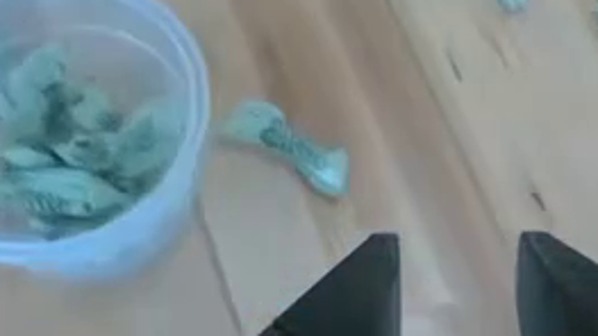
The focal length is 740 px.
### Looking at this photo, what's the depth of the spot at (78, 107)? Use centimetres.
Depth: 29.1 cm.

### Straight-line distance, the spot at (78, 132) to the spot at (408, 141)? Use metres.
~0.146 m

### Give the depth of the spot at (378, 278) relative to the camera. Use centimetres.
8.8 cm, roughly.

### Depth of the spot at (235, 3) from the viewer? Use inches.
Looks like 14.6 in.

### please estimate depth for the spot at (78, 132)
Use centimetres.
28.9 cm, roughly.

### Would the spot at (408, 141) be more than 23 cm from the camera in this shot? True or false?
true

